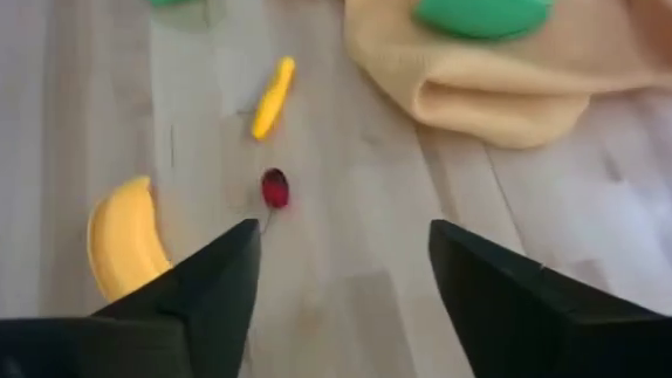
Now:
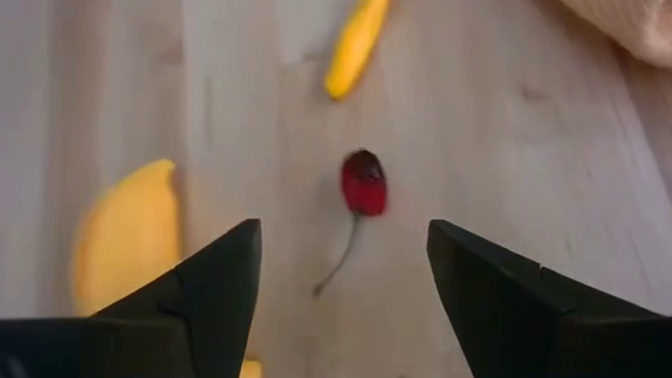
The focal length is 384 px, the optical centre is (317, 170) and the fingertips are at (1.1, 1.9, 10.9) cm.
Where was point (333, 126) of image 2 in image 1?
[256, 156]
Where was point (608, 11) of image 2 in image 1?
[400, 95]
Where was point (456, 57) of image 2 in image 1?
[328, 117]
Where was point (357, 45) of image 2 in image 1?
[271, 107]
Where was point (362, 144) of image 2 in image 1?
[274, 165]
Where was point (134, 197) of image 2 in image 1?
[129, 200]
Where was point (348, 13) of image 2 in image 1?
[264, 87]
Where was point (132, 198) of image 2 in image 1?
[128, 201]
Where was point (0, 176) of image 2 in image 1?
[0, 190]
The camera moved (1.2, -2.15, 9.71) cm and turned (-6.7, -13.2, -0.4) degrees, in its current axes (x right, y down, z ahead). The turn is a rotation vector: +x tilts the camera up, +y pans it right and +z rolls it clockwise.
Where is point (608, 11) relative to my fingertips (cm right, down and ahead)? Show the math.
In image 1: (400, 95)
Lens distortion: small
Corrected for the turn = (400, 95) rotated by (6.7, 13.2, 0.4) degrees = (505, 39)
Disparity in x = 505 - 608 = -103 px
Pixels from centre = 505 - 317 = 188 px
Depth = (focal length * move right - pixels from centre * move ahead) / disparity = (384 * 1.2 - 188 * 9.71) / (-103) = (460.8 - 1825.48) / (-103) = -1364.68 / (-103) = 13.2 cm
Right of the camera: about 10.1 cm
Down from the camera: about -5.6 cm
Offset = (right, down, depth) - fingertips = (10.1, -5.6, 13.2) - (1.1, 1.9, 10.9) = (9.0, -7.5, 2.3) cm
If I closed now, would that point be between the fingertips? no
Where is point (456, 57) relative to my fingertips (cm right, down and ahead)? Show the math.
In image 1: (328, 117)
Lens distortion: small
Corrected for the turn = (328, 117) rotated by (6.7, 13.2, 0.4) degrees = (421, 68)
Disparity in x = 421 - 456 = -35 px
Pixels from centre = 421 - 317 = 104 px
Depth = (focal length * move right - pixels from centre * move ahead) / disparity = (384 * 1.2 - 104 * 9.71) / (-35) = (460.8 - 1009.84) / (-35) = -549.04 / (-35) = 15.7 cm
Right of the camera = (x - centre x) * depth / focal length = (456 - 317) * 15.7 / 384 = 5.7 cm
Down from the camera = (y - centre y) * depth / focal length = (57 - 170) * 15.7 / 384 = -4.6 cm
Offset = (right, down, depth) - fingertips = (5.7, -4.6, 15.7) - (1.1, 1.9, 10.9) = (4.6, -6.5, 4.8) cm
If I closed now, would that point be between the fingertips? no
